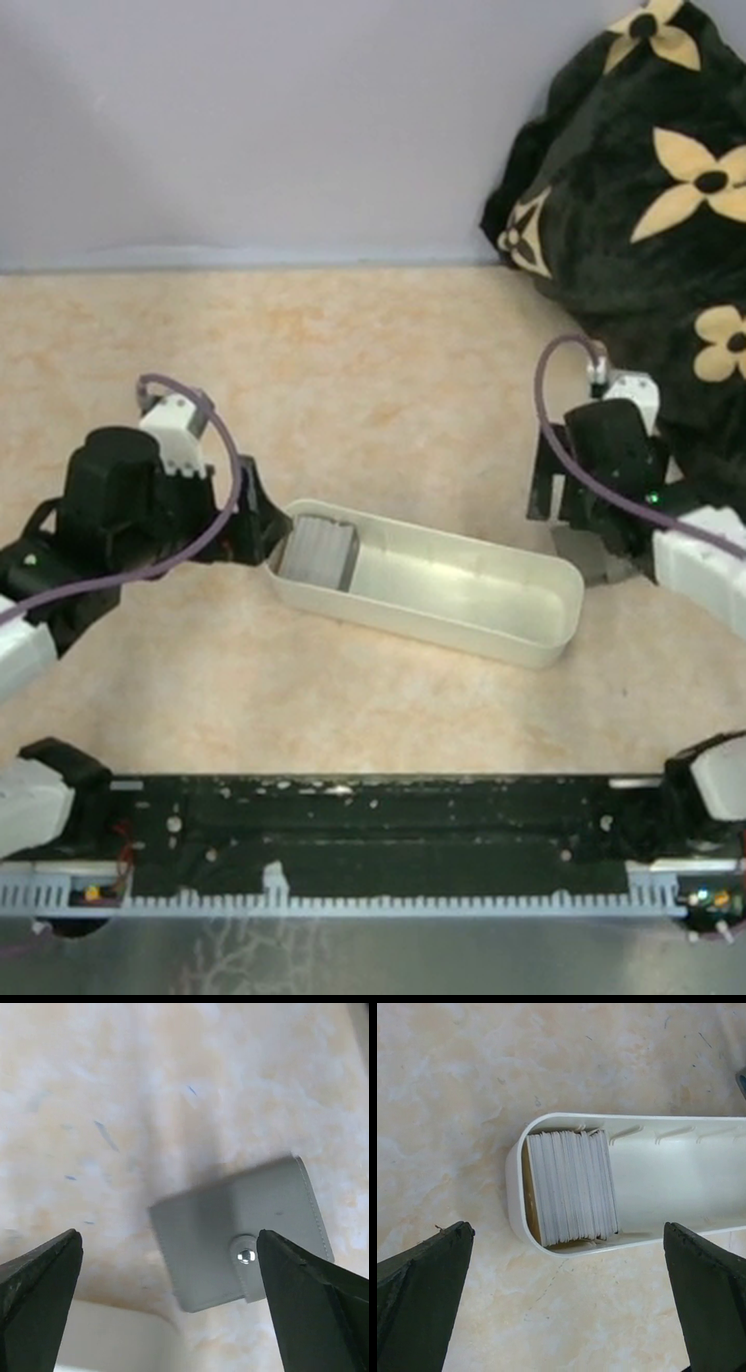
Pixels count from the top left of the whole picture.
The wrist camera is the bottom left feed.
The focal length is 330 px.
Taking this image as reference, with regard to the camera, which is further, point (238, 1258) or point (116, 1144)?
point (116, 1144)

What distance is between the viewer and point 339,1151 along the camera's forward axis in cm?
22.4

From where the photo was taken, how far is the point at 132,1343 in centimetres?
19.8

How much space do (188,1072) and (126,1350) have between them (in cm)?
17.9

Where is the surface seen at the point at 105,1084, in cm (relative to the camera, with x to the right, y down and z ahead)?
(-5.4, -7.1, 22.8)

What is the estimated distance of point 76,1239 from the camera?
138 mm

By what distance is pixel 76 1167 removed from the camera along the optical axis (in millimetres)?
233

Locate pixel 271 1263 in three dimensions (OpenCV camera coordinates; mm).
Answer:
(34, 29, 129)

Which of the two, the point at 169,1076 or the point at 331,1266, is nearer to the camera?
the point at 331,1266

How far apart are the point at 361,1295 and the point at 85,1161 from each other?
196 millimetres

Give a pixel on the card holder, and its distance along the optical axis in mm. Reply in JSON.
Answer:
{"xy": [231, 1221], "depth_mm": 212}

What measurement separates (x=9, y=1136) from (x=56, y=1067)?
2.33 inches

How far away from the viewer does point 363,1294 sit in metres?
0.077

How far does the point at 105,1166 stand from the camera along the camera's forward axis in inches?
9.14

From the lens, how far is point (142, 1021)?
0.735ft

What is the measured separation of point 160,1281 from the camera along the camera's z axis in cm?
23.6

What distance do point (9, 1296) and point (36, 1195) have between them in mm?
168
